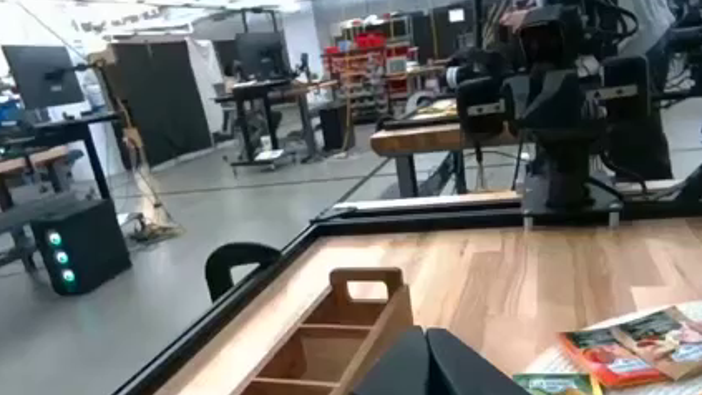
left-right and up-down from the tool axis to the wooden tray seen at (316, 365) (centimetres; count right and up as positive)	(-7, -17)
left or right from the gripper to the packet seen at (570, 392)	right
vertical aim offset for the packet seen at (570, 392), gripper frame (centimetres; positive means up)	-15
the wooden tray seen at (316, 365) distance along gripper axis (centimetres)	28
